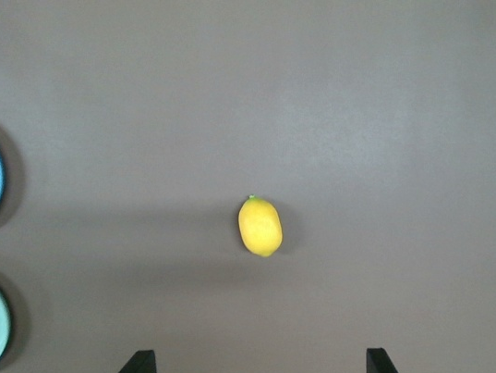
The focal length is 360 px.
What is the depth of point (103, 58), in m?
0.520
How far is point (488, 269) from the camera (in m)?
0.572
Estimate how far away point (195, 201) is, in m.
0.553
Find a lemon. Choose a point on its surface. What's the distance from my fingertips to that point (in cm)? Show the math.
Where the fingertips would meet: pixel (262, 354), depth ≈ 16.4 cm
Lemon: pixel (260, 224), depth ≈ 50.7 cm
Ahead = object depth − fingertip depth = 50.7 − 16.4 = 34.3 cm
Right of the fingertips ≈ -2.6 cm
Down from the fingertips ≈ -5.9 cm
Distance = √(ahead² + right² + down²) = √(34.3² + (-2.6)² + (-5.9)²) = 34.9 cm
